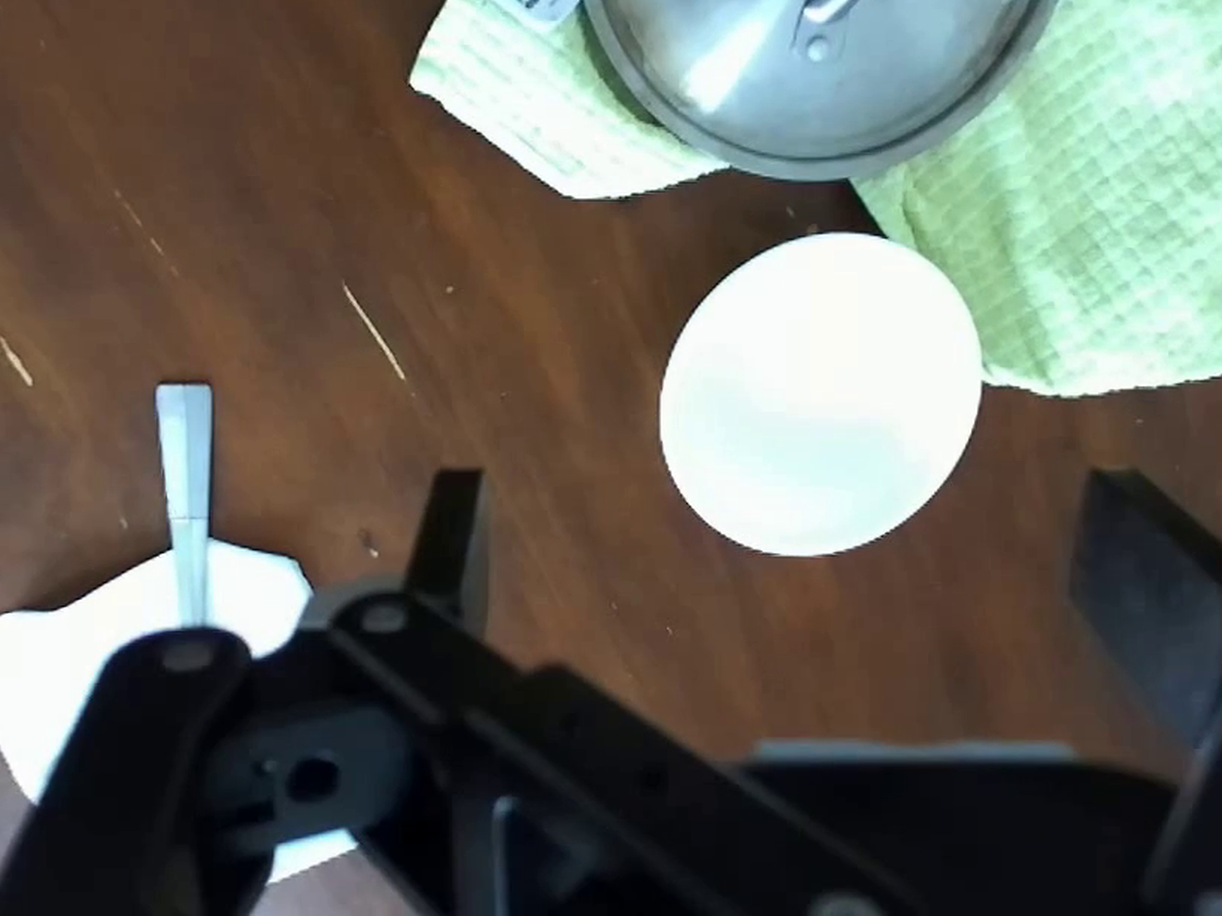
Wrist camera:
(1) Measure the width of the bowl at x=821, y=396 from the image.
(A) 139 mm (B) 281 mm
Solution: A
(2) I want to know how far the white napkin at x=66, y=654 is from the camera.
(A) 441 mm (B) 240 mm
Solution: A
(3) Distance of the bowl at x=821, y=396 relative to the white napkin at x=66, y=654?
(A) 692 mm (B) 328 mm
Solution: B
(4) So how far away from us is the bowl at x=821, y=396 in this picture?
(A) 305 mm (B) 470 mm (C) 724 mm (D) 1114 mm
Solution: B
